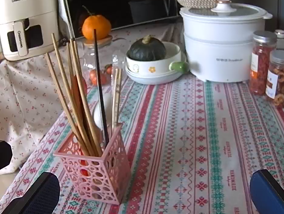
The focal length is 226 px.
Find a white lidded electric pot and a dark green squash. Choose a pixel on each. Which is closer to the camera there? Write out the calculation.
White lidded electric pot: pixel (222, 45), depth ≈ 50.8 cm
Dark green squash: pixel (148, 48), depth ≈ 58.7 cm
Compare the depths: 50.8 < 58.7
Closer to the camera: white lidded electric pot
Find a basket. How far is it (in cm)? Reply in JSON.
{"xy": [94, 173], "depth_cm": 27.8}
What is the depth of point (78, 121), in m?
0.310
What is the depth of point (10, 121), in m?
0.718
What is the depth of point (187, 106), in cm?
51.7
